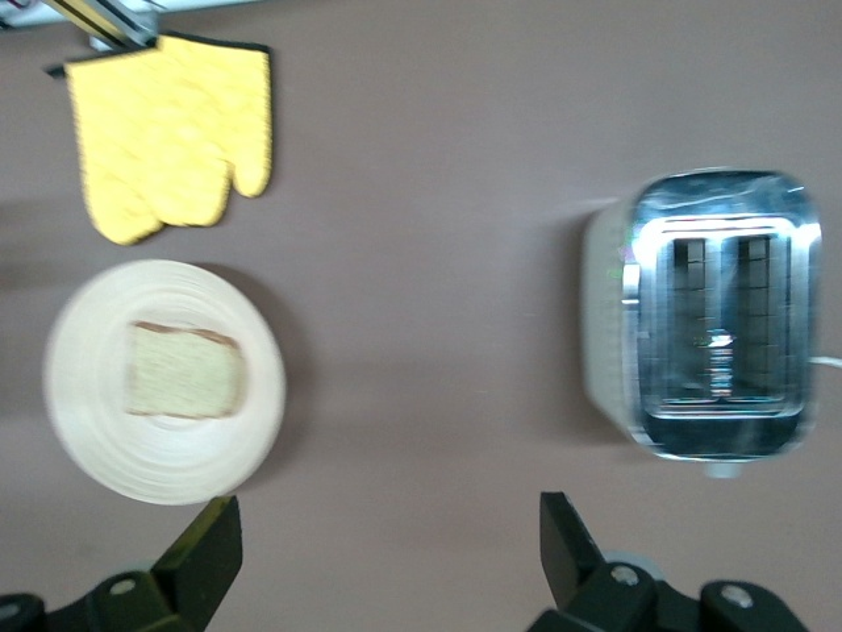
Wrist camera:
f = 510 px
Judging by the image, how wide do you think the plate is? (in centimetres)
approx. 30.5 cm

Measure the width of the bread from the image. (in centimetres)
approx. 14.9 cm

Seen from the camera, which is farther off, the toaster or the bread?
the bread

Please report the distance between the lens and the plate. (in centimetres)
approx. 63.8 cm

